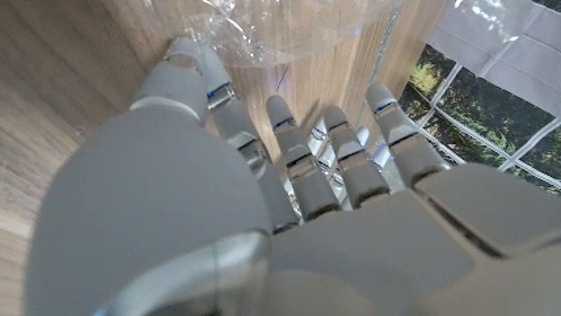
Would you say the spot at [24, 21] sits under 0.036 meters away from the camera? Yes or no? no
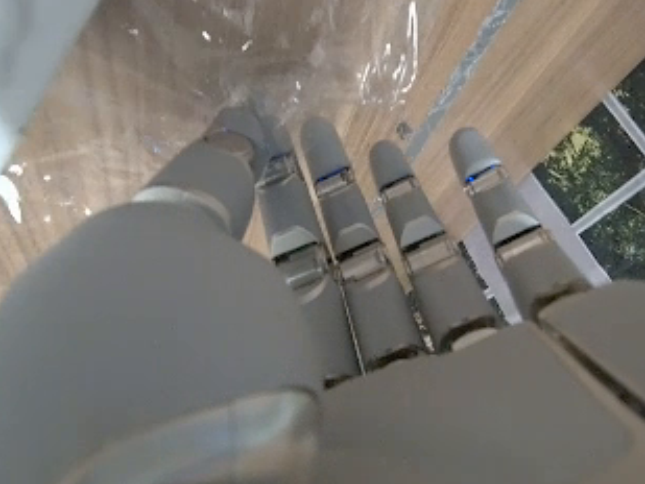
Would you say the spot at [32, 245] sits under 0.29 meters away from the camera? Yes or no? yes
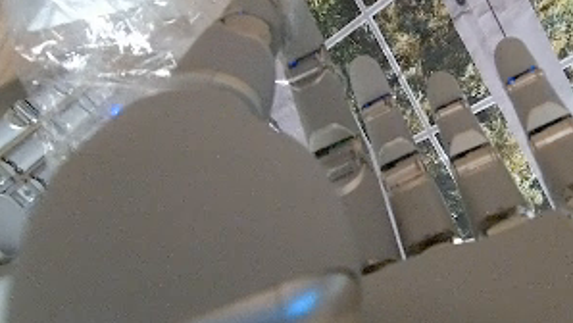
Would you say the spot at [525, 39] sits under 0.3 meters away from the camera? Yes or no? no
